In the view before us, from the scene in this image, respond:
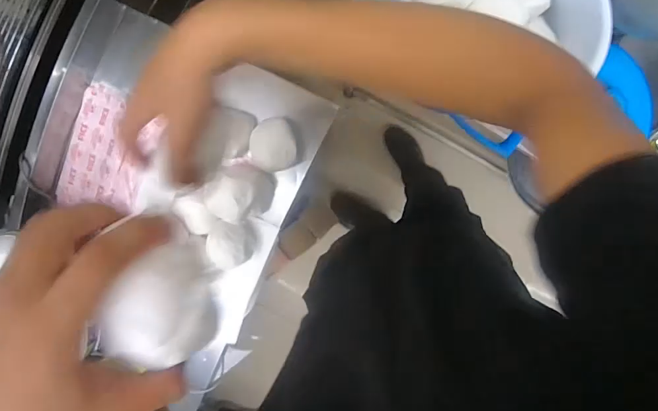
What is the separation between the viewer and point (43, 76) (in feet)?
1.936

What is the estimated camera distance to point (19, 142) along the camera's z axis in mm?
608

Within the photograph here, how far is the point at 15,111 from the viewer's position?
22.45 inches

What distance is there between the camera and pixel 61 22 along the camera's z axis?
0.574 meters

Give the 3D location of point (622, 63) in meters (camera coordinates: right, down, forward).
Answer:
(0.526, -0.244, 0.556)

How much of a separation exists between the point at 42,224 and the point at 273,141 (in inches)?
19.67

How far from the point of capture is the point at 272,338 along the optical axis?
1.157 meters

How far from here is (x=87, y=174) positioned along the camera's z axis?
714 mm

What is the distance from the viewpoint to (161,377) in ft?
0.609

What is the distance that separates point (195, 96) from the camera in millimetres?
246

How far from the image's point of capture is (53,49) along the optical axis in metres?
0.582

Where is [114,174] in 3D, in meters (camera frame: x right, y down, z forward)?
(-0.414, -0.050, 0.702)

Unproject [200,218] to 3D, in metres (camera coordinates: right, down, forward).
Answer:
(-0.215, 0.024, 0.660)
